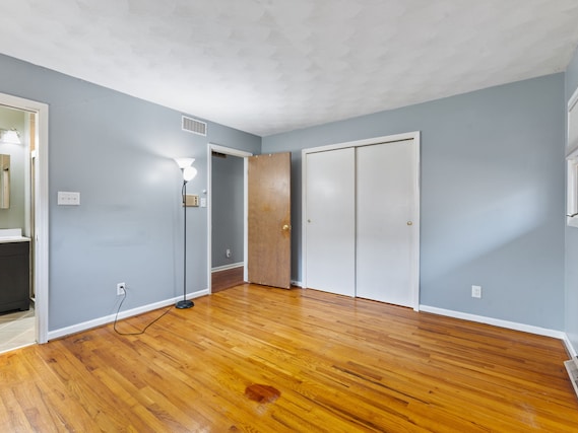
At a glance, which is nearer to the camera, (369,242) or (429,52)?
(429,52)

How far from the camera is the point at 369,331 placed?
2736 mm

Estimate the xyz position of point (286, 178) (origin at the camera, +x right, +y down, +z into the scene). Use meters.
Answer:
(-0.04, -0.55, 4.11)

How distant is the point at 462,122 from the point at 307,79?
172 centimetres

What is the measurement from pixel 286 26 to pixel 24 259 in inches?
146

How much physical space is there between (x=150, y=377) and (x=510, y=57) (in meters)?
3.65

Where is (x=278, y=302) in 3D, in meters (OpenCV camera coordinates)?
(-0.14, 1.09, 3.53)

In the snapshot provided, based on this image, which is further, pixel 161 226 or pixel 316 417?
pixel 161 226

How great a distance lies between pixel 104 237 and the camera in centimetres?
272

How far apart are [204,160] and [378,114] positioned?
7.66 feet

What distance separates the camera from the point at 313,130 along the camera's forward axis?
4.14 m

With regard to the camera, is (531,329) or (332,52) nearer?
(332,52)

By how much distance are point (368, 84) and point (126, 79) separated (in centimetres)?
232

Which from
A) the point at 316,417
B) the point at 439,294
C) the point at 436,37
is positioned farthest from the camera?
the point at 439,294

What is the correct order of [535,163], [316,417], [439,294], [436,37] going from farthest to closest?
[439,294], [535,163], [436,37], [316,417]

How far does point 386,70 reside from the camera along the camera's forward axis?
251cm

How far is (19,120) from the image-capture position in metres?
3.36

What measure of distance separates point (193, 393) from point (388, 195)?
2.92 m

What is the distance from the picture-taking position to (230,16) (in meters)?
1.78

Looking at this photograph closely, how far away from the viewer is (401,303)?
3449 mm

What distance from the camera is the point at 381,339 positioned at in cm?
257

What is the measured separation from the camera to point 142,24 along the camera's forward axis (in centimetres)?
182

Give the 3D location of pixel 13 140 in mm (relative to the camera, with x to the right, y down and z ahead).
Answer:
(-3419, -944, 3314)
